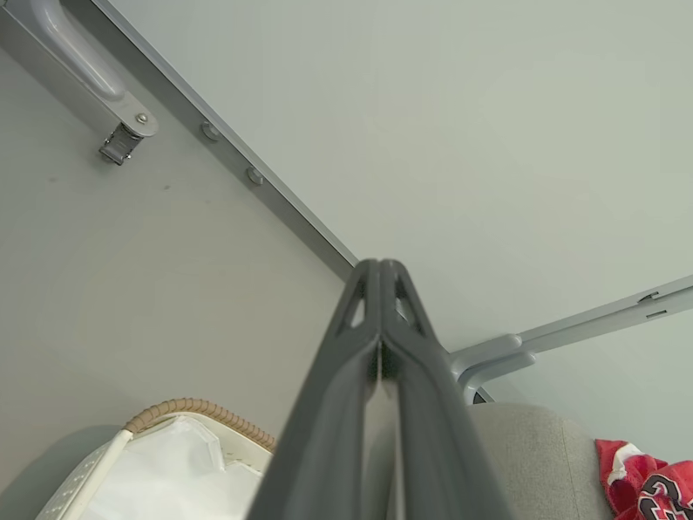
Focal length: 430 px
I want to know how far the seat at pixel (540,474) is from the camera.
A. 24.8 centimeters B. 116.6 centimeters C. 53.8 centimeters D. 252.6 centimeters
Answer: C
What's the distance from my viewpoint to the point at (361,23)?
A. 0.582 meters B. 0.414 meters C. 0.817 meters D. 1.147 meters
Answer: A
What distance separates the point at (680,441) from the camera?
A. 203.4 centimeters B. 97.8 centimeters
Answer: B
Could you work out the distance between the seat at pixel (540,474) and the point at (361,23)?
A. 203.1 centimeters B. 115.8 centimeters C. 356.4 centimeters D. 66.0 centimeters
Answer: D
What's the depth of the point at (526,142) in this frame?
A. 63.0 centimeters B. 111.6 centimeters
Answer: A
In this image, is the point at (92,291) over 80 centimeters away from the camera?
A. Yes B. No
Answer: B
